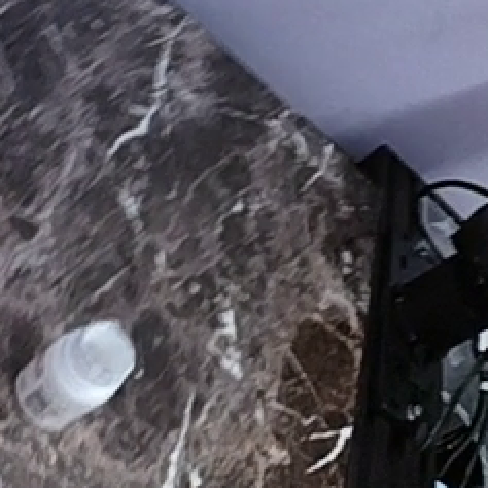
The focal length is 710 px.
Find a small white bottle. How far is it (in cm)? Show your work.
Location: (79, 373)
Opposite edges: (55, 342), (99, 407)
Size in pixels = √((99 - 55)² + (407 - 342)²) = 78 px
True size ≈ 3.2 cm
Depth = focal length × true size / size in pixels = 710 × 3.2 / 78 = 29.1 cm
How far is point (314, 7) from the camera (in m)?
0.633
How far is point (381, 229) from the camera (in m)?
0.600
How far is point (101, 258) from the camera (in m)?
0.375
